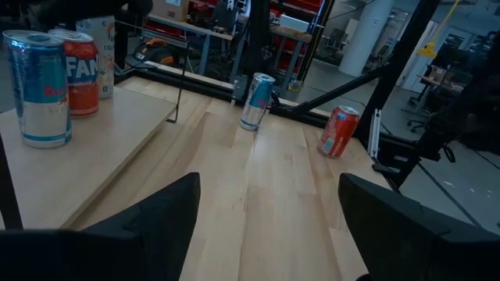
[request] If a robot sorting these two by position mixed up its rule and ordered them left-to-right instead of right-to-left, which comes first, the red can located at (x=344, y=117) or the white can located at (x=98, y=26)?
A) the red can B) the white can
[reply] B) the white can
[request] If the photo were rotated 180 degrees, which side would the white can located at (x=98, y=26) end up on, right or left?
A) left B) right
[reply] B) right
